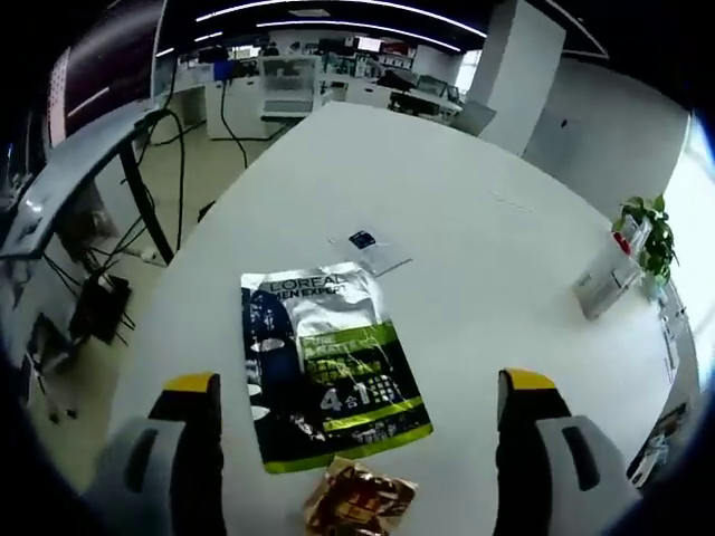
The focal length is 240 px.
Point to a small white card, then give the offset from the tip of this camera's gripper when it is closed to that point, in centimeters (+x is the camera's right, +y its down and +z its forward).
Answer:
[369, 248], offset (1.1, -7.0, 11.6)

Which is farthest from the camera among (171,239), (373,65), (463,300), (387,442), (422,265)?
(373,65)

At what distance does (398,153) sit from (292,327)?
40.9 cm

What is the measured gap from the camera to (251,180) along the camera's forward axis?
291mm

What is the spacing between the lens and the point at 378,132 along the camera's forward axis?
521mm

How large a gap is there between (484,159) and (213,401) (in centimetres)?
77.3

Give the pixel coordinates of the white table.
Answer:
[469, 202]

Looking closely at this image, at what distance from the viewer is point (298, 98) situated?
131.6 cm

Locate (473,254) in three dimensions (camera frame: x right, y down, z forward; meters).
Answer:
(0.138, -0.017, 0.268)

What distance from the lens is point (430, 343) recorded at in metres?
0.182

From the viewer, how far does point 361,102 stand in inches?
69.03

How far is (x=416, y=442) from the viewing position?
127 mm

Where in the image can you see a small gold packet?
(358, 506)

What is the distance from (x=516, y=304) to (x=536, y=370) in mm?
82

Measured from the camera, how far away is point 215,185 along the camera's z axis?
148.9 cm

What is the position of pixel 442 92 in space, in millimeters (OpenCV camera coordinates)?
(1328, -2859, 2867)

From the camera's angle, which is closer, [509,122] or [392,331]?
[392,331]

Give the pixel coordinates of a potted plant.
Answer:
(651,229)

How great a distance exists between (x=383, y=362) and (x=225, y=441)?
0.427 ft

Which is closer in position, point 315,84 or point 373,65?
point 315,84

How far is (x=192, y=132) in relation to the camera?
2.164 metres
